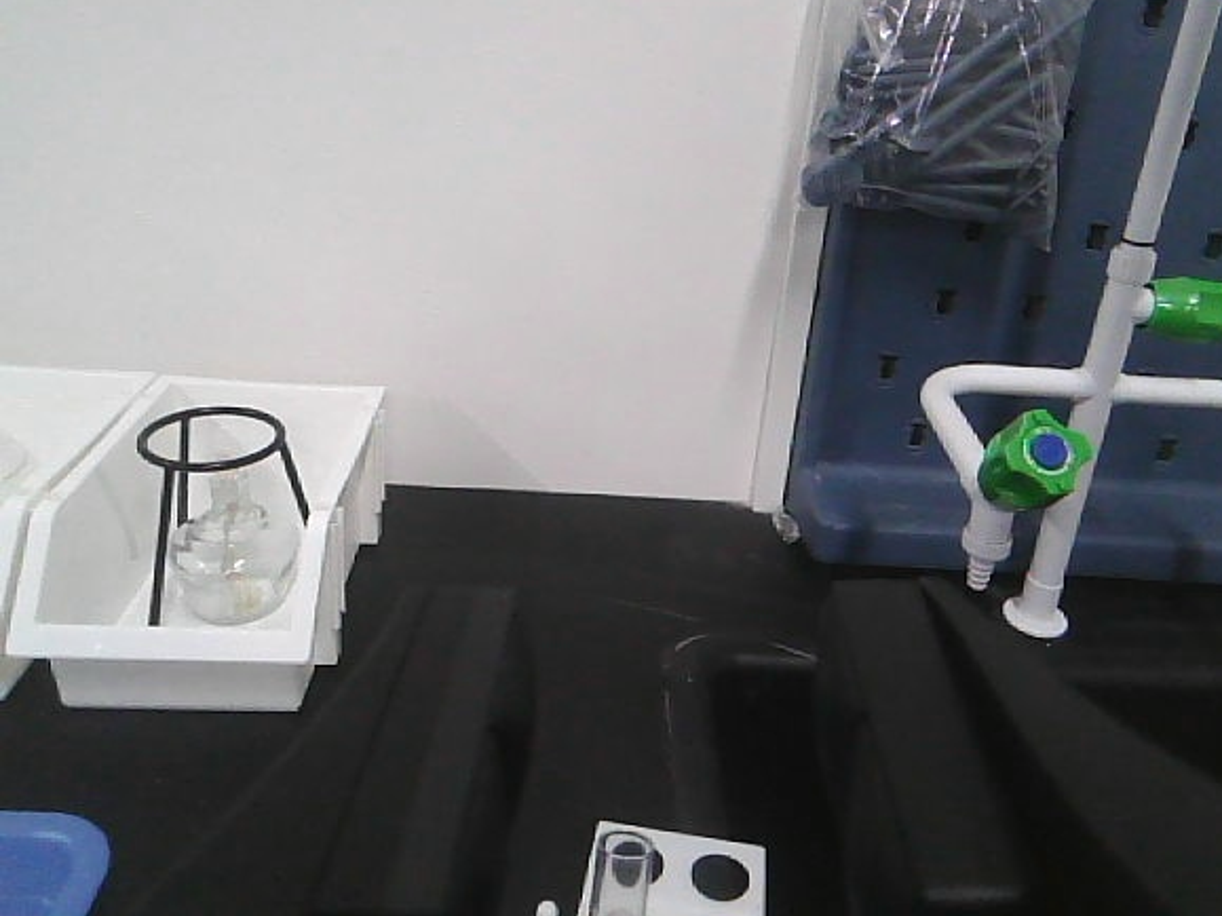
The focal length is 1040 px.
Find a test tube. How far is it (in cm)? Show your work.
Pixel: (621, 876)
Opposite edges: (594, 872), (651, 877)
Span in pixels = sqrt((651 - 594)**2 + (877 - 872)**2) = 57 px
Physical span ~ 2.2 cm
Distance from the camera = focal length * physical span / span in pixels = 1040 * 2.2 / 57 = 40.1 cm
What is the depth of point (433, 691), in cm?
9.6
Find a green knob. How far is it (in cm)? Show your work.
Pixel: (1035, 459)
Opposite edges: (1004, 507), (1059, 422)
Span in pixels = sqrt((1059 - 1004)**2 + (507 - 422)**2) = 101 px
Physical span ~ 4.9 cm
Distance from the camera = focal length * physical span / span in pixels = 1040 * 4.9 / 101 = 50.5 cm
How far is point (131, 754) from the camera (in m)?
0.562
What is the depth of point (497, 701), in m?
0.098
